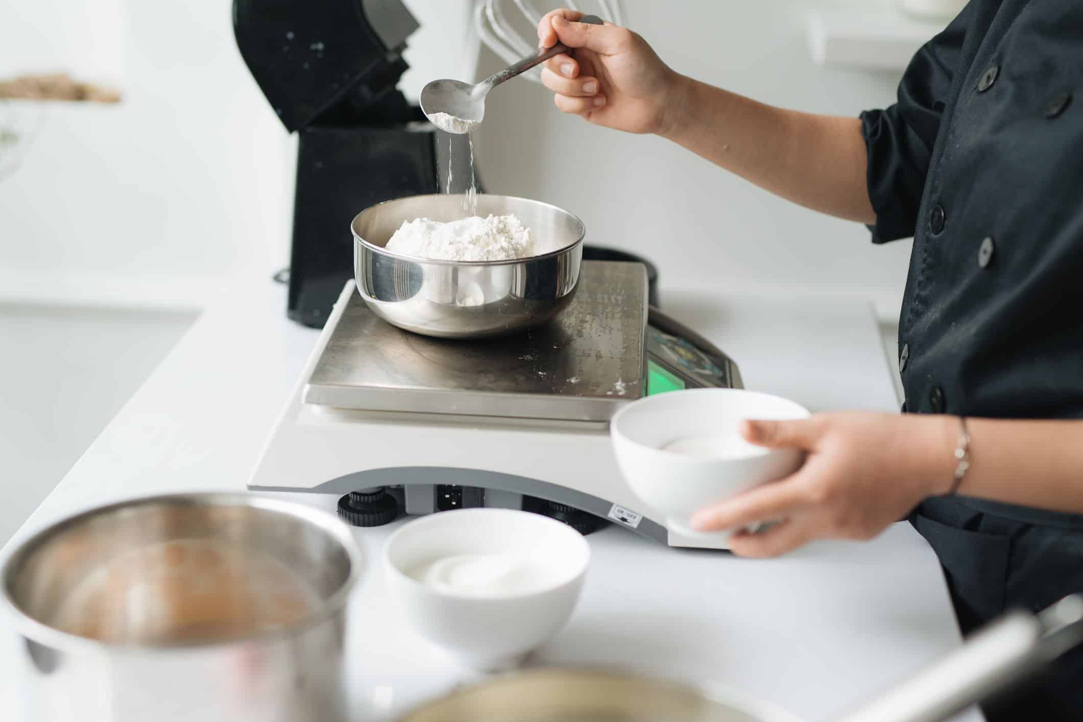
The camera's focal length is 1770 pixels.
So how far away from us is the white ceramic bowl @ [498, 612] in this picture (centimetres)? 100.1
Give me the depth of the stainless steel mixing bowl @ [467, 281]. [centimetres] 117.1
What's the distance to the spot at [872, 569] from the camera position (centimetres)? 119.0
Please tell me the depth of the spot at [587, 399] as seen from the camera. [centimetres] 115.5
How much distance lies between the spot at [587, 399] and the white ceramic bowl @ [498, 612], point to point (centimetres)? 20.0
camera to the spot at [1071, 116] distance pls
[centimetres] 108.4
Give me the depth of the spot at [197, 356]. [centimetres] 147.9
